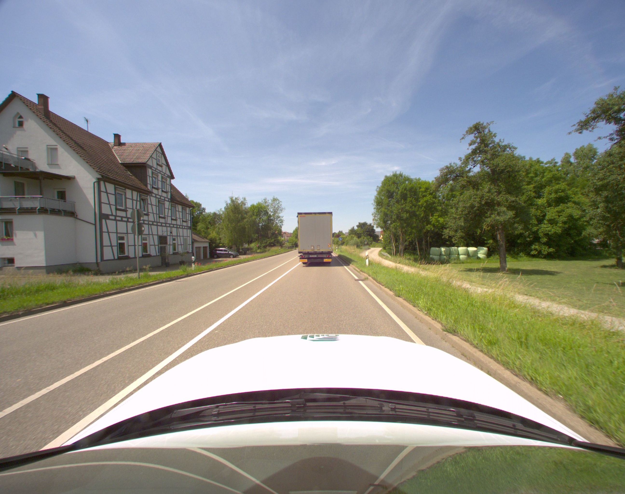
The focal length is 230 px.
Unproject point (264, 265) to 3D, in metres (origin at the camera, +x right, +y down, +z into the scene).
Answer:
(-4.34, 1.65, 19.56)

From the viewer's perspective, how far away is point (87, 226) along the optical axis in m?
19.0

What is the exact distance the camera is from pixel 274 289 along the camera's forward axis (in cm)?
844

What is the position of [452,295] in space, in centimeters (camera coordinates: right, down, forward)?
(350, 127, 605)

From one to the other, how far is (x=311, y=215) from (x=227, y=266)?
25.5 feet

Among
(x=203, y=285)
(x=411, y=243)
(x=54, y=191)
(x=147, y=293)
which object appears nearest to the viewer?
(x=147, y=293)

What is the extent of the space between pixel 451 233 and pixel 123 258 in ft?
106

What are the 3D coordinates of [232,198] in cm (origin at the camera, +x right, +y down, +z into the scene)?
(-1827, -998, 5072)

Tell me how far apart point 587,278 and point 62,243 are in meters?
42.3

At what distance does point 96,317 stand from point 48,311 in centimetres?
193

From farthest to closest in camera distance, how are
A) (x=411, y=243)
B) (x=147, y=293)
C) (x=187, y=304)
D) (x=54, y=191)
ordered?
(x=411, y=243), (x=54, y=191), (x=147, y=293), (x=187, y=304)

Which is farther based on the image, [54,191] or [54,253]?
[54,191]

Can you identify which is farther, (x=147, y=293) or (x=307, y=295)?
(x=147, y=293)

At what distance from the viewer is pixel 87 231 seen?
18936 millimetres

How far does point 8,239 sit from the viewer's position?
1646 centimetres

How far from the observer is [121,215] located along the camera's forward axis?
70.7 feet

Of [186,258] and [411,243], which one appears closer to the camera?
[186,258]

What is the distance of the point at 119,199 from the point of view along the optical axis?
2269 cm

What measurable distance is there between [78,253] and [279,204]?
57.7m

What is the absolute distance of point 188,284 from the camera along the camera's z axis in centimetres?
1032

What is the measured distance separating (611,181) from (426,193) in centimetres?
2748

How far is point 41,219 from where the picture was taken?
1659 centimetres

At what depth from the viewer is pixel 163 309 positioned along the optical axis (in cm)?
595
